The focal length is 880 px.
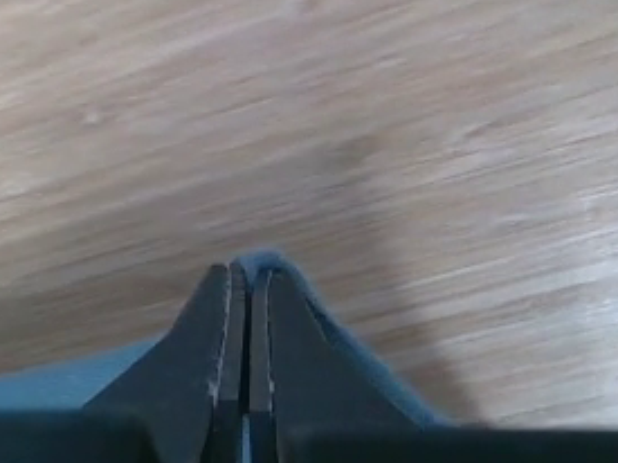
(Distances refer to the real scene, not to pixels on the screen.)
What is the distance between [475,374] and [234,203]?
7.6 centimetres

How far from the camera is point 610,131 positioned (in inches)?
8.50

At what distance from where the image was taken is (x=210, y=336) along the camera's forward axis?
10.8 centimetres

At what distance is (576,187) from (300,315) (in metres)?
0.123

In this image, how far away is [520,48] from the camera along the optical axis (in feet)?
0.715

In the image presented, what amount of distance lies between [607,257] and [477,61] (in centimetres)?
5.8

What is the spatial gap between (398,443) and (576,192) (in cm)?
19.5

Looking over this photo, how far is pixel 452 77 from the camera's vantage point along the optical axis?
222 millimetres

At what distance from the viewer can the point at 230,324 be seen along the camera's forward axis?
0.370ft

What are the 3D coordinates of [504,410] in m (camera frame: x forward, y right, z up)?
(0.228, 0.049, -0.045)

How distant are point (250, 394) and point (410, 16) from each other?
15.1cm

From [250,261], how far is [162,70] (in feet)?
0.187

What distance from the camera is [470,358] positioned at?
0.228 meters

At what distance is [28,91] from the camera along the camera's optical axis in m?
0.244

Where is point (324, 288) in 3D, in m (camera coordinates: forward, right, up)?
(0.233, 0.004, -0.015)

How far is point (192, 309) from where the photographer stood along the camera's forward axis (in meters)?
0.120

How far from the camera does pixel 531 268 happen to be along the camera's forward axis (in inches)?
8.77

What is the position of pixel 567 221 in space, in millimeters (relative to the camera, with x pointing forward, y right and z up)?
(220, 63, 3)
